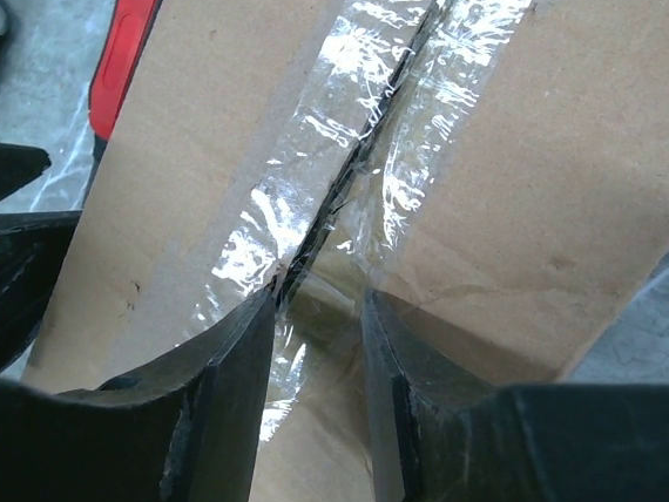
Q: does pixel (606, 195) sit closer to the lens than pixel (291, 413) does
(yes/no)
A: Yes.
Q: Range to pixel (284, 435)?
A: 15.1 cm.
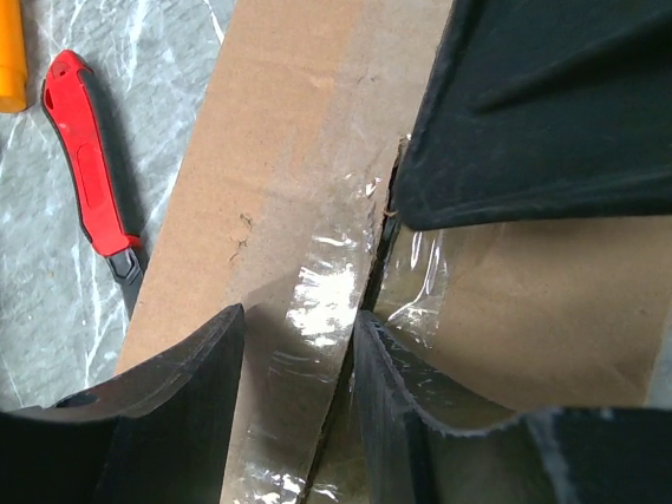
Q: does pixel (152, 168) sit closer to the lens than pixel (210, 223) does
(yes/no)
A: No.
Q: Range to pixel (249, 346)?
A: 15.1 cm.
